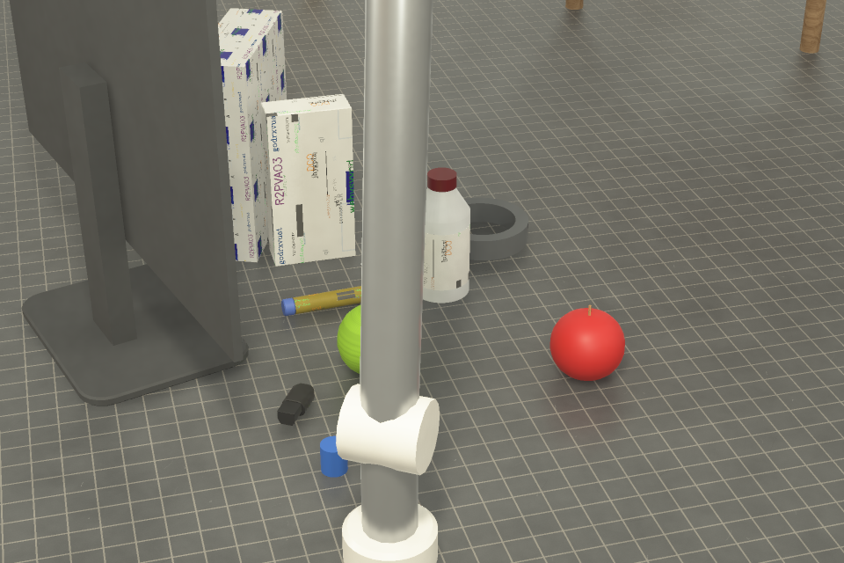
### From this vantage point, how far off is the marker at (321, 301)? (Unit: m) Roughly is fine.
The marker at (321, 301) sits about 1.5 metres away.

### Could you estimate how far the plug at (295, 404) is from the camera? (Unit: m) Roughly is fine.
1.3 metres.

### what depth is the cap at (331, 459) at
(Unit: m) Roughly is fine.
About 1.2 metres.

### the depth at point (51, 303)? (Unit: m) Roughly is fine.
It's about 1.5 metres away.

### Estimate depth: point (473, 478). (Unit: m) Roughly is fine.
It's 1.2 metres away.

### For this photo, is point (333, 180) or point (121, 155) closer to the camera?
Point (121, 155), by the look of it.

